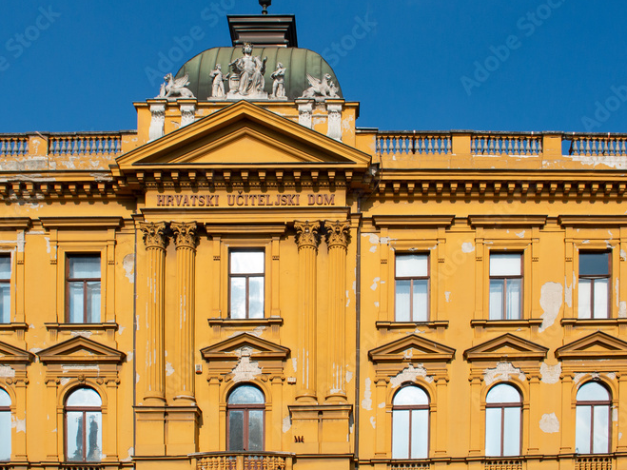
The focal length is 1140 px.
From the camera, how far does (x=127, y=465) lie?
101 feet

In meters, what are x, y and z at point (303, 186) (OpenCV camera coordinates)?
(-0.29, -1.34, 31.83)

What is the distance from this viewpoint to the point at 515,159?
33194 millimetres

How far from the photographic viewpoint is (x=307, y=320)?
102 ft

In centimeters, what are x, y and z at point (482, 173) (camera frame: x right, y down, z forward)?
(474, -172, 3217)

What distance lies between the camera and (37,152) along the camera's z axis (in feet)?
107

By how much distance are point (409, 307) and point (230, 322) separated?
513cm

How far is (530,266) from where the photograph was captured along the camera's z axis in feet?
107

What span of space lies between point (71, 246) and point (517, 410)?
13318 millimetres

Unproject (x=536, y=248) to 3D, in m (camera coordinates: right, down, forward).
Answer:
(6.28, 0.39, 32.56)

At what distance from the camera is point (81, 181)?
31.9 metres

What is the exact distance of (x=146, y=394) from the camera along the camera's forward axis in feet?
101

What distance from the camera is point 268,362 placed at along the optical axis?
3126cm

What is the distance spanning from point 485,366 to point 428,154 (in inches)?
246

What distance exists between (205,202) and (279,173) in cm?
222

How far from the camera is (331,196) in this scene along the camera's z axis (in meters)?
31.8

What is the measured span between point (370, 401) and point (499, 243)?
5808mm

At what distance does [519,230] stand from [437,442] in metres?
6.42
